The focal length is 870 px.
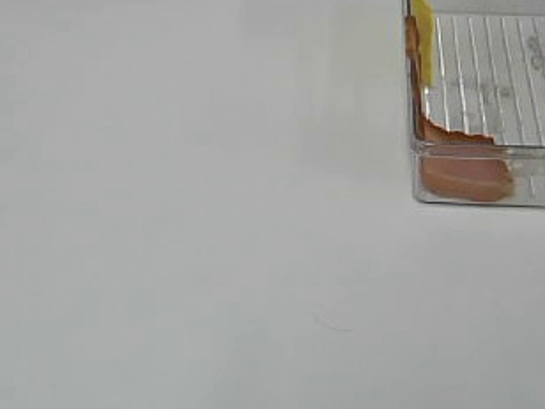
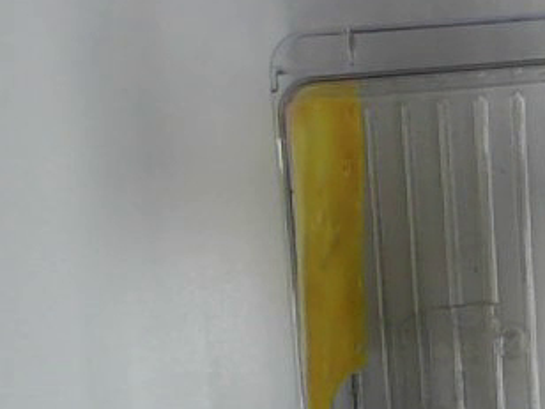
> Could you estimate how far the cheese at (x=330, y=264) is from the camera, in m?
0.243 m
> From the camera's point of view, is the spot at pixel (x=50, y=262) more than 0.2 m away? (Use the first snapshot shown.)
yep
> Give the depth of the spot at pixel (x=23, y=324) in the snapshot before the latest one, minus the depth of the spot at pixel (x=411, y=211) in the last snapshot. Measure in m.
0.154 m
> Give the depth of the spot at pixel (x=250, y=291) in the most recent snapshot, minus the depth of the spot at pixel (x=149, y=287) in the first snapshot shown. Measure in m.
-0.165 m
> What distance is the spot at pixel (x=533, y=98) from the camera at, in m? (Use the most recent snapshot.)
0.263 m
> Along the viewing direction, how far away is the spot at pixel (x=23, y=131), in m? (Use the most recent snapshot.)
0.266 m
